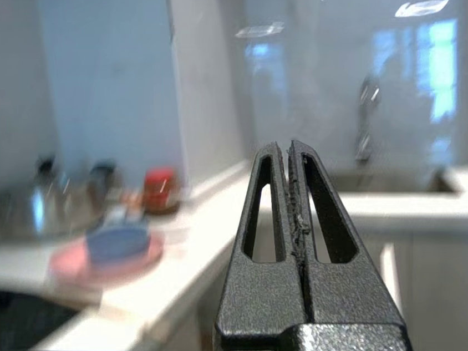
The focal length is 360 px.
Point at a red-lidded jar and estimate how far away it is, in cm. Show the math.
Position in the image: (161, 186)
Edges: (161, 167), (161, 214)
Size in the image = 214 - 167 = 47 px
Actual size ≈ 12.0 cm
Distance = focal length * actual size / size in the image = 360 * 12.0 / 47 = 91.9 cm
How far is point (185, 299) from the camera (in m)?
0.575
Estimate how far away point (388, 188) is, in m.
1.322
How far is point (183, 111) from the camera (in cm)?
94.2
